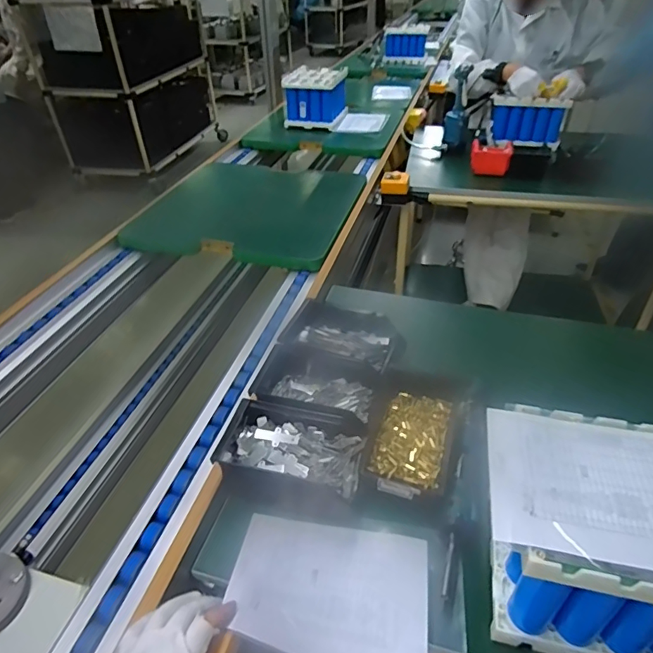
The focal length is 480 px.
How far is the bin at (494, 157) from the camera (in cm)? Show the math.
Edge pixels: (470, 156), (512, 156)
True span: about 12.5 cm
Span in the image = 512 - 470 = 42 px
Depth = focal length * true span / span in the image = 480 * 12.5 / 42 = 142.9 cm
